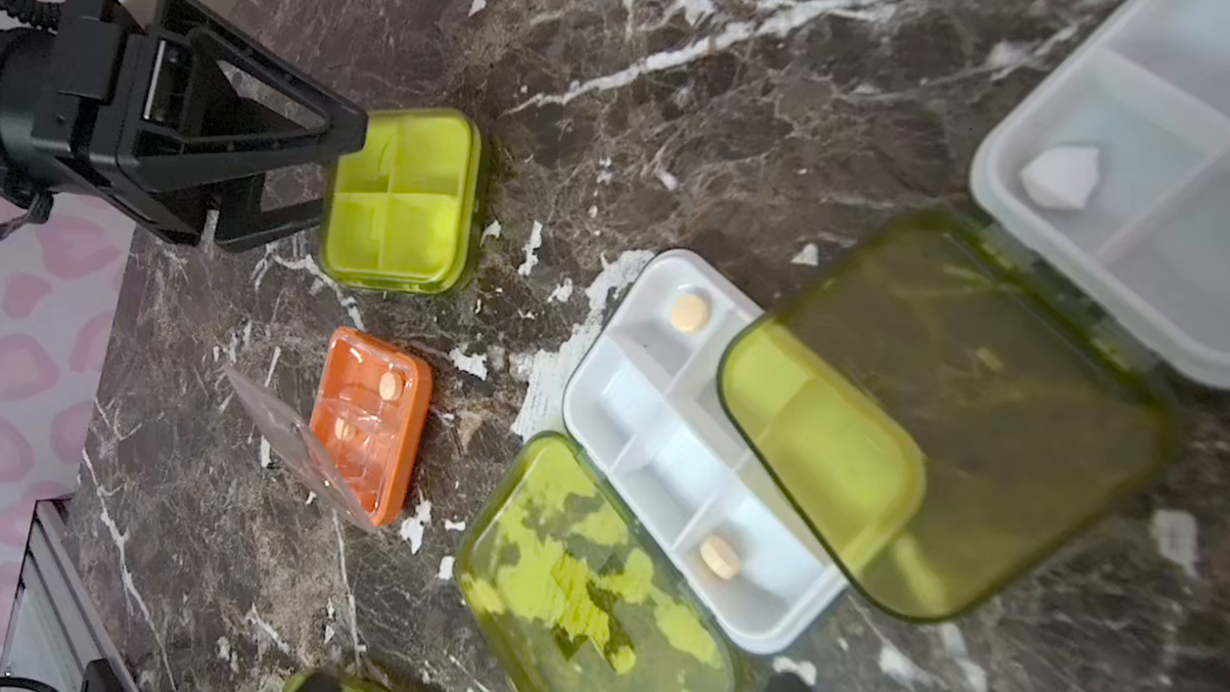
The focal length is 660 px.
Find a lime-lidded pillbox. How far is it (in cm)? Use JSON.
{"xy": [405, 186], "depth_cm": 27.5}
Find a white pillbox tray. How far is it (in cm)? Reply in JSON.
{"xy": [646, 418], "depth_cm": 19.2}
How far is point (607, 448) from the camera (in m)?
0.201
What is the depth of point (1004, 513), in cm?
15.1
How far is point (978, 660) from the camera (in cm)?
15.0
